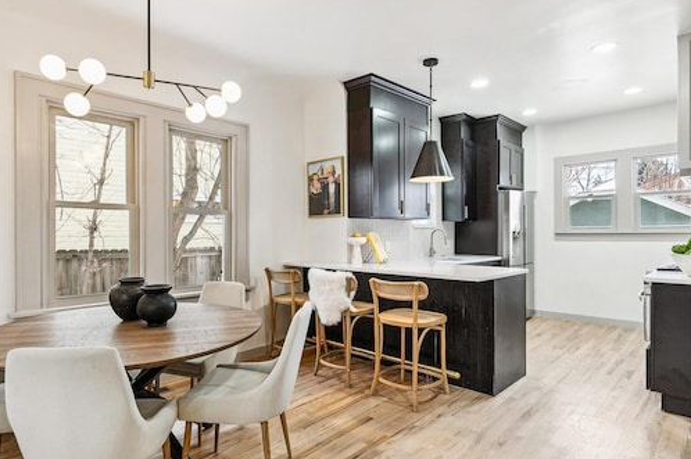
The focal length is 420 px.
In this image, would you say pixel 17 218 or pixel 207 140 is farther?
pixel 207 140

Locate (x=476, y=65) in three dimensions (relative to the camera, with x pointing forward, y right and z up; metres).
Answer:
(3.94, 1.19, 1.50)

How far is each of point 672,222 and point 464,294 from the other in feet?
12.0

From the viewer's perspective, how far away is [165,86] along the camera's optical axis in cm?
346

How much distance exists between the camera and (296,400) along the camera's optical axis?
3086 mm

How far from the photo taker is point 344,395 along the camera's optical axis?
3191 mm

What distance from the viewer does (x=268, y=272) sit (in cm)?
399

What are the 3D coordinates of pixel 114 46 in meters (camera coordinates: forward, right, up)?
(3.14, -1.81, 1.43)

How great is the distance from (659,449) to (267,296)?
3.22 meters

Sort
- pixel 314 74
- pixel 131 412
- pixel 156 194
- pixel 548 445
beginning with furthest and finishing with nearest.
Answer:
pixel 314 74 → pixel 156 194 → pixel 548 445 → pixel 131 412

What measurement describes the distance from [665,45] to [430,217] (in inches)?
113

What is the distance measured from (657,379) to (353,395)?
2.12 m

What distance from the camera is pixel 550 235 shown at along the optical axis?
622cm

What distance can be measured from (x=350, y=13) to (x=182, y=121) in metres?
1.72

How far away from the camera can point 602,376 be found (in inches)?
146

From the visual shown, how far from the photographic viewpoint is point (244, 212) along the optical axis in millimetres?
4041

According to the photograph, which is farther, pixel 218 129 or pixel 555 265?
pixel 555 265

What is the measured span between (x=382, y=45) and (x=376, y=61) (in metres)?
0.35

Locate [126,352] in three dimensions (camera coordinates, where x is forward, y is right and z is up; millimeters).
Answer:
(1627, -894, -504)

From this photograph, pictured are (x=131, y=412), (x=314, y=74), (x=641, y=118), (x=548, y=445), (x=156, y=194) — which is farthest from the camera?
(x=641, y=118)

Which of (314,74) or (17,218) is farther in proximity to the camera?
(314,74)

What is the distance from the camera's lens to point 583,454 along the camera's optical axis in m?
2.41

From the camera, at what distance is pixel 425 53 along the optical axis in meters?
3.62
